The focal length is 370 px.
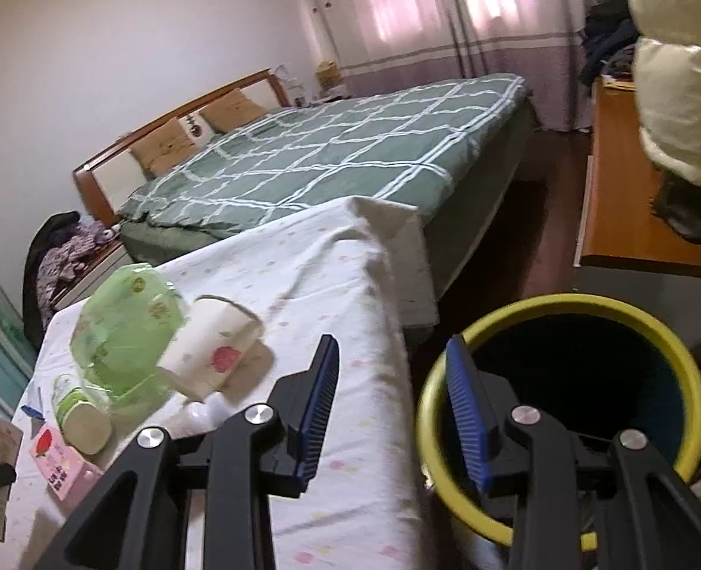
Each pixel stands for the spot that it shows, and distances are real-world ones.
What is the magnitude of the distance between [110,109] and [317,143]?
1.656 metres

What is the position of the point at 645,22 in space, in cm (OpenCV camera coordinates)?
(25.0, -22.5, 17.3)

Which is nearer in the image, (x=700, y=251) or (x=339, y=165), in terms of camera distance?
(x=700, y=251)

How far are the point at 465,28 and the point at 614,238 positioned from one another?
2.588 metres

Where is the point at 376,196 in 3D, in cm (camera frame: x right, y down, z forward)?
(6.5, -22.7, 91.7)

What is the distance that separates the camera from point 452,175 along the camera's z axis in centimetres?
99.8

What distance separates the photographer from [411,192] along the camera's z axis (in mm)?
910

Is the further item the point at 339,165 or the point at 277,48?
the point at 277,48

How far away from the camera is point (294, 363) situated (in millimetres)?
300

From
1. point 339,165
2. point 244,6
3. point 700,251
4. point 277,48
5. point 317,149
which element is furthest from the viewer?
point 277,48

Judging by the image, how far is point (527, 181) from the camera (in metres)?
2.001

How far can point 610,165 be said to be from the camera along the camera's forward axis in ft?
2.253

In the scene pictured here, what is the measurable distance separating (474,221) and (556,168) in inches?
51.95

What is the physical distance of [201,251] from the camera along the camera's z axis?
494 mm

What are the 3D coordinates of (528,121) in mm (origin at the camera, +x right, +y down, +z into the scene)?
(948, -877, 1660)

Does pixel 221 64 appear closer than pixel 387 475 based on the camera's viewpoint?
No

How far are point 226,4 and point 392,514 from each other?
3.525 metres

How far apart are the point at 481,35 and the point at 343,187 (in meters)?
2.247

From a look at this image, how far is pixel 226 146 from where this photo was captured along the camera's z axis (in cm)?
222.7

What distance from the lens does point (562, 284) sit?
131.6 cm

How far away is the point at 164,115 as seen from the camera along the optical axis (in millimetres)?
2242

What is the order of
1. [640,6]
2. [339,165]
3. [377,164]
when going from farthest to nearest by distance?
[339,165] → [377,164] → [640,6]

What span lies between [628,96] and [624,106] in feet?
0.584
